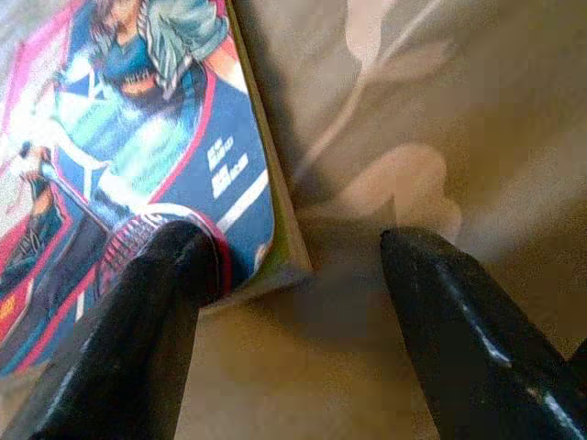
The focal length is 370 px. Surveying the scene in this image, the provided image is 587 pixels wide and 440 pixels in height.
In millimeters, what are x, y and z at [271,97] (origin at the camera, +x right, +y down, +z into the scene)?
(-6, -38, 115)

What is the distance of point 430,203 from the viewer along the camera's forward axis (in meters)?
0.090

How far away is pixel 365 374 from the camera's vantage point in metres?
0.089

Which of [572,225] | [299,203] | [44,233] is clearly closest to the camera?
[572,225]

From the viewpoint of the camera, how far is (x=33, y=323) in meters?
0.119

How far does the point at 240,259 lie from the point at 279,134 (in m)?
0.042

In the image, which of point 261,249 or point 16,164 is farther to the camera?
point 16,164

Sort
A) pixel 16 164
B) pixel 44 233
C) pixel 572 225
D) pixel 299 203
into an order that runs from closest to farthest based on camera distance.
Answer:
1. pixel 572 225
2. pixel 299 203
3. pixel 44 233
4. pixel 16 164

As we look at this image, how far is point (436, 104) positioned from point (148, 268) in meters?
0.077

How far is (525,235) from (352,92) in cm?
5.7

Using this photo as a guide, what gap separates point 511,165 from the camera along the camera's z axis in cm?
8.5

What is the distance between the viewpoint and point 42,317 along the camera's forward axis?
0.118 metres

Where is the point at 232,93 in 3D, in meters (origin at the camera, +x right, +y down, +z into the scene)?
(-0.018, -0.038, 0.111)

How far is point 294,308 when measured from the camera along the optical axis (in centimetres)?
10.1

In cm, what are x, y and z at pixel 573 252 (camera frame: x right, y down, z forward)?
(6.1, 0.7, 7.8)

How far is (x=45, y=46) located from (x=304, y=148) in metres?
0.176

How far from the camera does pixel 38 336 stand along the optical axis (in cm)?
11.6

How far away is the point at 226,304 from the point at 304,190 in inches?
1.56

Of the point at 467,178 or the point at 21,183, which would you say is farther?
the point at 21,183

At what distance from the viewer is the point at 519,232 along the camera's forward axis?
0.082 m

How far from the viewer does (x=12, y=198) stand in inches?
5.99

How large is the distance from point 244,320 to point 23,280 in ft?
0.283

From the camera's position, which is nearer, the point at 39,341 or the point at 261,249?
the point at 261,249
